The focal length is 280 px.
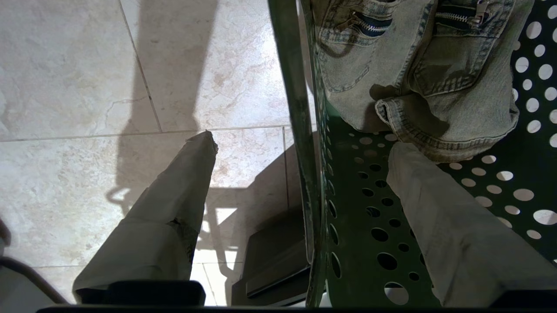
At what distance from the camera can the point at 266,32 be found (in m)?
0.407

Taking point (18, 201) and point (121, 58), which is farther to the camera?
point (18, 201)

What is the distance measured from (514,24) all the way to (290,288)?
354mm

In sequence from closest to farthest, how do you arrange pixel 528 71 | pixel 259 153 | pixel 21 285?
pixel 528 71 → pixel 259 153 → pixel 21 285

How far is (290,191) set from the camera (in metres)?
0.558

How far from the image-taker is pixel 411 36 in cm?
32.6

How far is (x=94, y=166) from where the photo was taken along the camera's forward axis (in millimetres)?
525

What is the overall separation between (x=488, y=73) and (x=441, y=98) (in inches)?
1.89

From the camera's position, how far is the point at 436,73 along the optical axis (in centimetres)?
31.9

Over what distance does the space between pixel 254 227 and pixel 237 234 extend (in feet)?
0.153

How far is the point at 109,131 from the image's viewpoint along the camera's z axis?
19.18 inches

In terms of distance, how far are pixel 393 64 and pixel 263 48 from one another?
0.186m

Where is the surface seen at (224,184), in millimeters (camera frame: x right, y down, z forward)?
(-104, 48, 551)

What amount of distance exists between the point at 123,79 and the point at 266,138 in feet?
0.810

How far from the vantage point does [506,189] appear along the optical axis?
0.868ft

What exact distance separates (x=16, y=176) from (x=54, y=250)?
0.220 meters

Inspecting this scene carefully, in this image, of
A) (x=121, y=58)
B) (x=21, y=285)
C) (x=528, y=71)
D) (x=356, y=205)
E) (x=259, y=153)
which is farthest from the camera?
(x=21, y=285)

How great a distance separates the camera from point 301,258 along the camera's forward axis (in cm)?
33.4

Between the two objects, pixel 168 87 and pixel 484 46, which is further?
pixel 168 87

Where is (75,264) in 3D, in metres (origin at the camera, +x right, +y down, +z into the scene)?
(-0.494, 0.258, 0.685)

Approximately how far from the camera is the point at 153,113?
1.546 feet

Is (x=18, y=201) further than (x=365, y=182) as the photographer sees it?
Yes

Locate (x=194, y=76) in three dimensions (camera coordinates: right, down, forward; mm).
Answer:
(-129, -130, 440)
